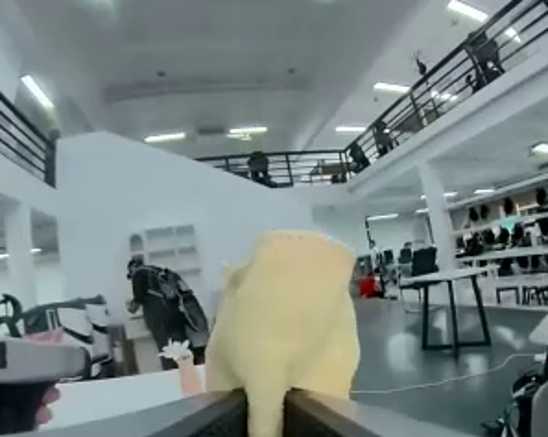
1. Estimate how far from the lens pixel (139, 150) is. (in m)
3.78 m
2. Say the depth of the yellow cloth at pixel (281, 305). (in m)
0.10 m
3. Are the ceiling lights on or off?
The ceiling lights are on.
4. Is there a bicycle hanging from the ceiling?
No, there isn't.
5. Is pixel (255, 109) in front of pixel (469, 290), as seen from the camera?
Nope
6. Depth reading at pixel (392, 124) in m?
5.04 m
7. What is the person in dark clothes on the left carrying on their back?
A dark backpack.
